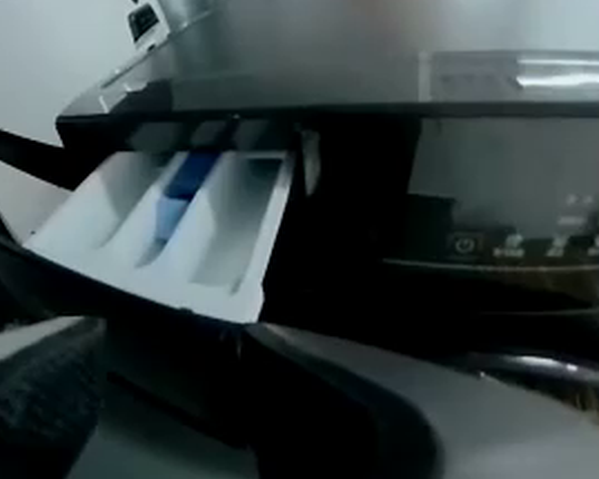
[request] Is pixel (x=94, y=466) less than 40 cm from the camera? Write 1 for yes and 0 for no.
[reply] 0
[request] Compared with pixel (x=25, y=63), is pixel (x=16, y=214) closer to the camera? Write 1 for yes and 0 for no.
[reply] 0
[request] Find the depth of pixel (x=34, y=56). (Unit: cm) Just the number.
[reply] 32.0
